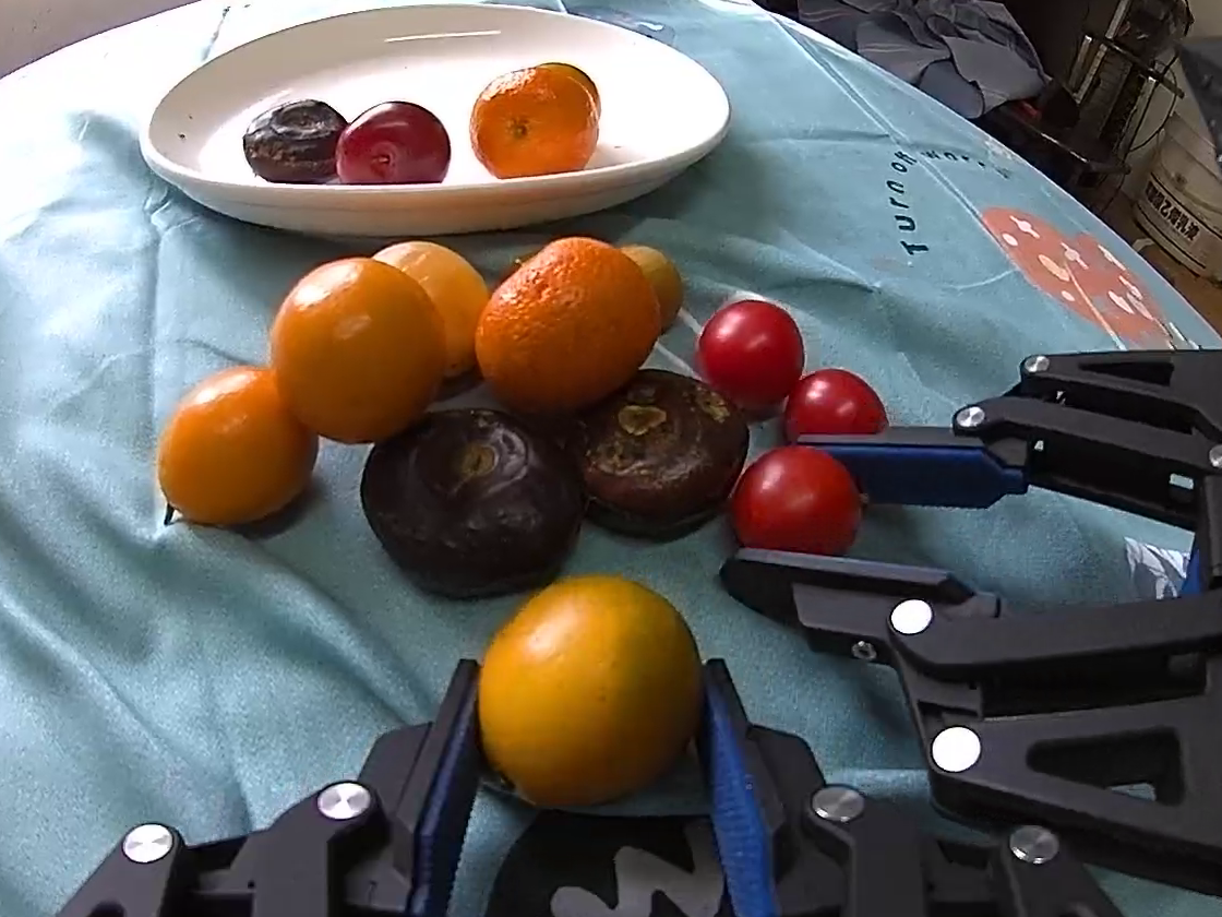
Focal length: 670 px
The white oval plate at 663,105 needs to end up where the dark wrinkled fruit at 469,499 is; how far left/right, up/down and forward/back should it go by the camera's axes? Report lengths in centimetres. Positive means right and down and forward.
(-5.9, 18.8, -14.3)

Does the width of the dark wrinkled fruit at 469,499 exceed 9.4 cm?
Nope.

